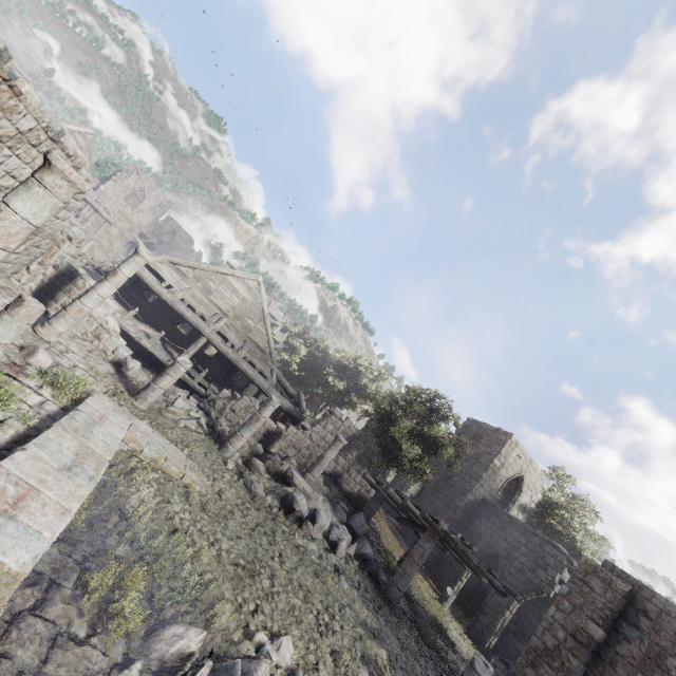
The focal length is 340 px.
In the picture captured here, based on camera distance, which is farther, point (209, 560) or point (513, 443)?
point (513, 443)

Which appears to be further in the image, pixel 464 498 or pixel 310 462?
pixel 464 498

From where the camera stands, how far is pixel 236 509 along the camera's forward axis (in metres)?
9.86

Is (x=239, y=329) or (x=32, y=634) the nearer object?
(x=32, y=634)

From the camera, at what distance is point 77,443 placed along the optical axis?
652 cm

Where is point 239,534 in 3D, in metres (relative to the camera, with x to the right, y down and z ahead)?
(-2.62, 5.23, 8.98)

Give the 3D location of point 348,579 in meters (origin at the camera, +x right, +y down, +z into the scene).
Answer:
(0.32, 7.60, 10.64)

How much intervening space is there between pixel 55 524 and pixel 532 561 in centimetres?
2174

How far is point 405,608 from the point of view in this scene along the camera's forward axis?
13.1 meters

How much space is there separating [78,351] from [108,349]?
1587 mm

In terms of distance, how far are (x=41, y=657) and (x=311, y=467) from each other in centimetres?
1072

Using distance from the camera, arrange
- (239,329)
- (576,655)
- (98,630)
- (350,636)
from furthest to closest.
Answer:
1. (239,329)
2. (576,655)
3. (350,636)
4. (98,630)

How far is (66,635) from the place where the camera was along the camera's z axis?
4246 millimetres

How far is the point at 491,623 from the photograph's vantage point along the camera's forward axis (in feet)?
56.7

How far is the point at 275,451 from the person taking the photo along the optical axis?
16094mm

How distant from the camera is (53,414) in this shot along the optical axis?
744 cm

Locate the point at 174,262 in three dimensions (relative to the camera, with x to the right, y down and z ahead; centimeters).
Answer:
(-886, -410, 1836)

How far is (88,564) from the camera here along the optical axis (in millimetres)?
5316

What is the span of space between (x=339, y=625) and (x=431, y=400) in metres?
13.3

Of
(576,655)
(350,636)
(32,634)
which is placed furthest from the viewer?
(576,655)

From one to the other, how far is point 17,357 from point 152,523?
545cm

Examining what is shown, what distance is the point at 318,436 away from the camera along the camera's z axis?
16.9 metres

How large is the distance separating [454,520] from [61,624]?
22249 mm
